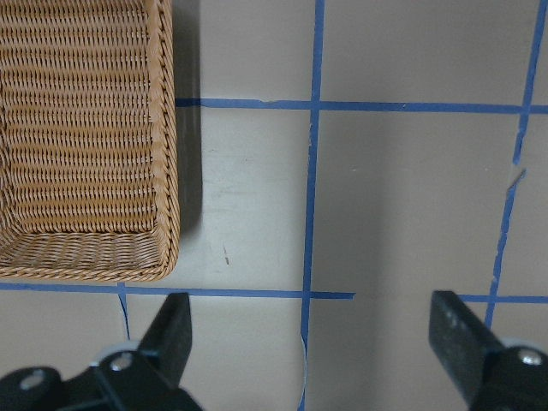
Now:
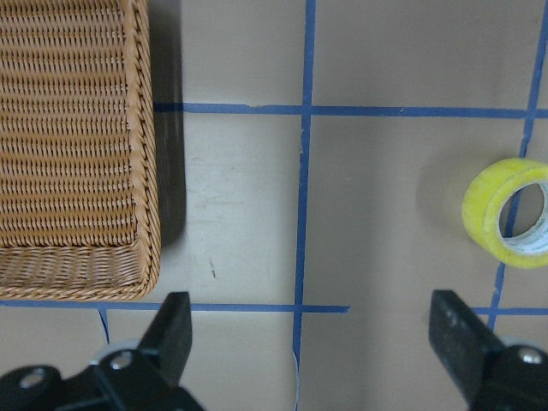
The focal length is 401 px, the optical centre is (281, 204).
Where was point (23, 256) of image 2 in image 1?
[50, 241]
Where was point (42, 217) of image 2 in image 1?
[69, 205]
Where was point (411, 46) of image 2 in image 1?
[413, 46]
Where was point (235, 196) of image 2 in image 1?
[247, 186]
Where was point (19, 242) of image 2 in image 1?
[47, 228]
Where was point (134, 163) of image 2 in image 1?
[156, 154]
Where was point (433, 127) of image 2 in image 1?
[434, 121]
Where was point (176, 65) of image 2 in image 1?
[195, 63]
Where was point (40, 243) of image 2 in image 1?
[67, 229]
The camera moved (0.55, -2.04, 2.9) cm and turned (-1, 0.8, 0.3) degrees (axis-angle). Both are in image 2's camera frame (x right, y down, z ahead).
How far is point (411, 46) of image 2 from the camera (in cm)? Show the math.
Same point in image 1: (413, 46)
Lens distortion: small
With the camera's turn undone = (413, 46) rotated by (1, -0.8, -0.3) degrees = (407, 38)
Shift in y = 38 - 46 = -8 px, too small to triangulate
Depth by eye ~ 40.5 cm
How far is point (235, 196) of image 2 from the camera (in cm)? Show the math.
Same point in image 1: (247, 186)
Lens distortion: small
With the camera's turn undone = (247, 186) rotated by (1, -0.8, -0.3) degrees = (241, 179)
Shift in y = 179 - 196 = -17 px
Pixels from centre = 179 - 204 = -25 px
Depth = (focal length * move down - pixels from centre * move ahead) / shift = (401 * (-2.04) - (-25) * 2.9) / (-17) = (-818.04 - (-72.5)) / (-17) = -745.54 / (-17) = 43.9 cm
